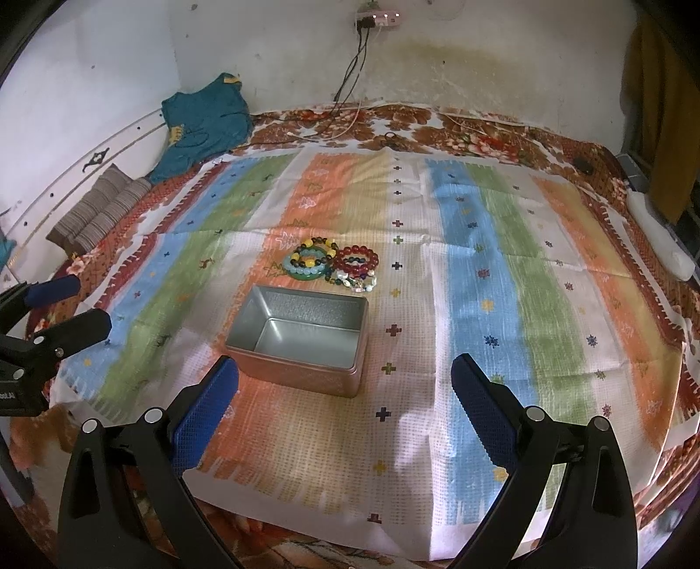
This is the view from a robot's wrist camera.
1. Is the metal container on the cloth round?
No, the metal container is rectangular.
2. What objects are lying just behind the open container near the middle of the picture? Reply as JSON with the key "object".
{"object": "beaded bracelets"}
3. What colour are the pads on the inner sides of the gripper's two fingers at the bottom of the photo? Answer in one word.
Blue
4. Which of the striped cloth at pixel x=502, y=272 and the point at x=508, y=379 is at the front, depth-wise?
point at x=508, y=379
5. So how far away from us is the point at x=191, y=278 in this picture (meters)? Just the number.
0.41
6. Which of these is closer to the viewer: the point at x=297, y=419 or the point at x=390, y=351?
point at x=297, y=419
